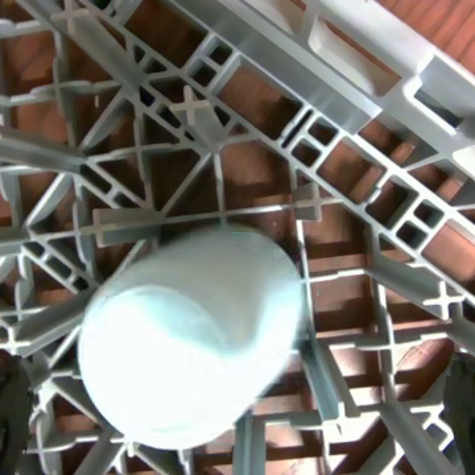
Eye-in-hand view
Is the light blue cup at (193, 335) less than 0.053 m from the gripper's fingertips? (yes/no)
Yes.
